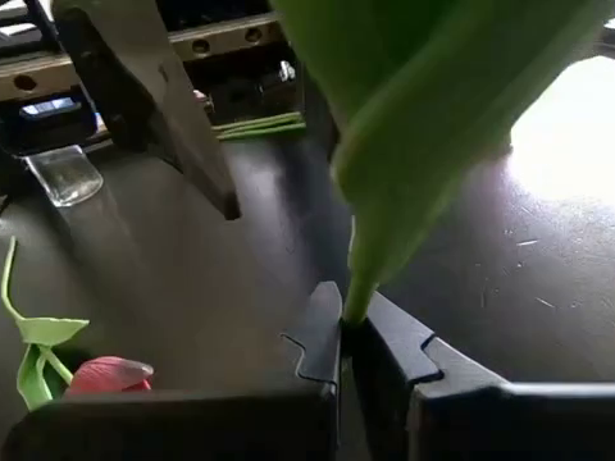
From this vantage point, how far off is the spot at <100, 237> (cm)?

~39.5cm.

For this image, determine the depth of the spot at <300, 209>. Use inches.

~13.8in.

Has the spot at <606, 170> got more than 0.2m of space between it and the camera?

Yes.

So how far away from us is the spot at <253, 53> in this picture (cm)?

~15.8cm.

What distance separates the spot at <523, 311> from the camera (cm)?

~21.9cm.

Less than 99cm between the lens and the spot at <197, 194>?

Yes.

